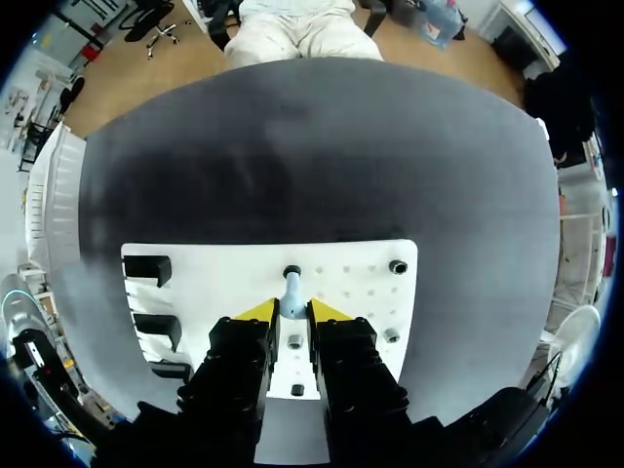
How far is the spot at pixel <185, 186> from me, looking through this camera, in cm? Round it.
17 cm.
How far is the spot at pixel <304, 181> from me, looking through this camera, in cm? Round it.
16 cm.
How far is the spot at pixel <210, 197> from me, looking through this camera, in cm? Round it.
17 cm.
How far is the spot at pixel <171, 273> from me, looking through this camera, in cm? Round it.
16 cm.
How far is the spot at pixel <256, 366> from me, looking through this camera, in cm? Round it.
6 cm.
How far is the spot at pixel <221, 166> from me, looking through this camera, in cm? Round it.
17 cm.
